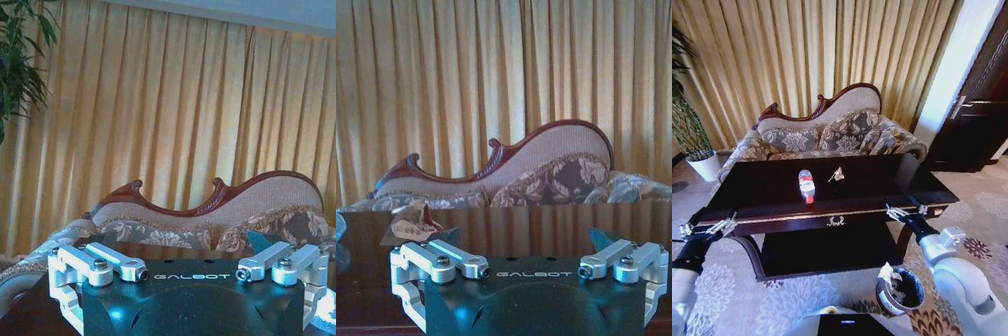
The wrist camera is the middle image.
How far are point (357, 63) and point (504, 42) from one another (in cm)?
127.8

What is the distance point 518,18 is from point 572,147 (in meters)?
1.256

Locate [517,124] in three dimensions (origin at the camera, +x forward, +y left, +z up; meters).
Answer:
(2.356, -0.119, 0.371)

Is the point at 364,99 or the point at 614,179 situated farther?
the point at 364,99

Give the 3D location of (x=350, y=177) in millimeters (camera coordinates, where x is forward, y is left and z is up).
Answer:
(2496, 1383, -92)

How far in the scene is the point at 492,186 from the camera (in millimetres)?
1817

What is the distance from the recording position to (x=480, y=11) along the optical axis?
229.8cm

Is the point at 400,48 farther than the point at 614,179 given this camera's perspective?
Yes

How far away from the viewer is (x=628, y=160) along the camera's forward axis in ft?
7.943

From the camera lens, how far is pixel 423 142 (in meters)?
2.435

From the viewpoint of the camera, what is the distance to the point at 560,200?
158.3 cm

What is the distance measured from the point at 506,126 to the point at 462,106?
1.399 feet

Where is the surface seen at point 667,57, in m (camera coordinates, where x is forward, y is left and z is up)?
(2.329, -1.418, 0.962)

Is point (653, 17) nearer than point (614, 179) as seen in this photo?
No

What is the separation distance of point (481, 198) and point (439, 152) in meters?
0.917

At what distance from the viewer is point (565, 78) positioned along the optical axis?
236.9 centimetres

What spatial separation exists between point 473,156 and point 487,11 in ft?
4.011

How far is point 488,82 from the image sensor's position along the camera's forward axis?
7.737 ft

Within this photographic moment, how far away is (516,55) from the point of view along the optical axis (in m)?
2.300

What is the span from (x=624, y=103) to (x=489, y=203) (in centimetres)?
154.8

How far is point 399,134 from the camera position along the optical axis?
8.015 feet
